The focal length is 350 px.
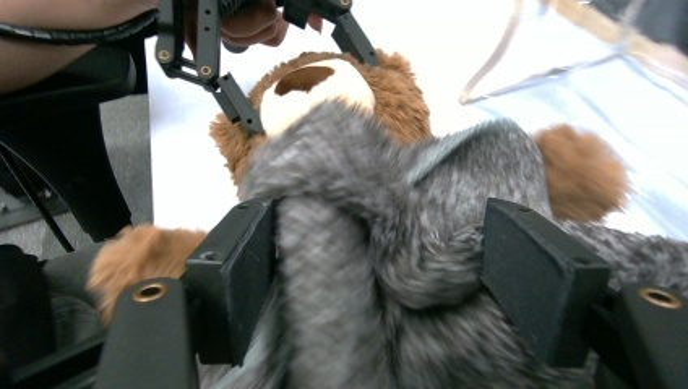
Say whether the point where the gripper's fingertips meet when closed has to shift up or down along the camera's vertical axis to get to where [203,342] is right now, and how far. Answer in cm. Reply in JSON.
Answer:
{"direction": "down", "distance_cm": 2.2}

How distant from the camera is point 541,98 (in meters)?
0.342

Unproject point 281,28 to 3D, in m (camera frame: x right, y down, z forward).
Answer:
(-0.046, -0.124, 0.262)

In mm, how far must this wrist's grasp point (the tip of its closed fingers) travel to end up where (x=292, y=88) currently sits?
102

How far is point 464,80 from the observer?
0.367 m

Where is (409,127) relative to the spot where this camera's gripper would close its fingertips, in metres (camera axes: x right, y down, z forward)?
(0.028, -0.044, 0.086)

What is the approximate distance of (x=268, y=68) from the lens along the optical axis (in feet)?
1.309

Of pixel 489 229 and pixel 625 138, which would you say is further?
pixel 625 138

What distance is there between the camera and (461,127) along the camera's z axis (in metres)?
0.324

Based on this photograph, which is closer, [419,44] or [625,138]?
[625,138]

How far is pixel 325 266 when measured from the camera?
0.099m

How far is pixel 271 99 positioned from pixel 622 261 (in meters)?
0.159

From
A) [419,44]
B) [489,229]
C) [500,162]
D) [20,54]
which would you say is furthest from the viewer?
[419,44]

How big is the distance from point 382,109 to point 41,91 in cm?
34.0

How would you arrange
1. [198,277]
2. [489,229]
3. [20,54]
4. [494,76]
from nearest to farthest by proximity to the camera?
1. [198,277]
2. [489,229]
3. [20,54]
4. [494,76]

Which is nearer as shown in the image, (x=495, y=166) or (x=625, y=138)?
(x=495, y=166)

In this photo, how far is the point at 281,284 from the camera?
0.088m

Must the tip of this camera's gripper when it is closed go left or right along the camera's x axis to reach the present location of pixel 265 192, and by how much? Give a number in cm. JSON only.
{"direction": "left", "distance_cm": 3.0}

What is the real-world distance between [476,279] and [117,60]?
43.2 cm

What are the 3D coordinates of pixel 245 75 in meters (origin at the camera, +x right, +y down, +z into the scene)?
(-0.109, -0.133, 0.394)

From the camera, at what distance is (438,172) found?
0.106m

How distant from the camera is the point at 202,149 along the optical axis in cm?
32.7

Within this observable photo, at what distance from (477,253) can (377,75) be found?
0.471 feet

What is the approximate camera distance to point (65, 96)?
0.338 m

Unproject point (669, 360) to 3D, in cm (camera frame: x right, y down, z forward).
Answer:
(4.3, 2.2, 4.7)

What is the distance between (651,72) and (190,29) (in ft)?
1.415

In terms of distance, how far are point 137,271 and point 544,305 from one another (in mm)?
143
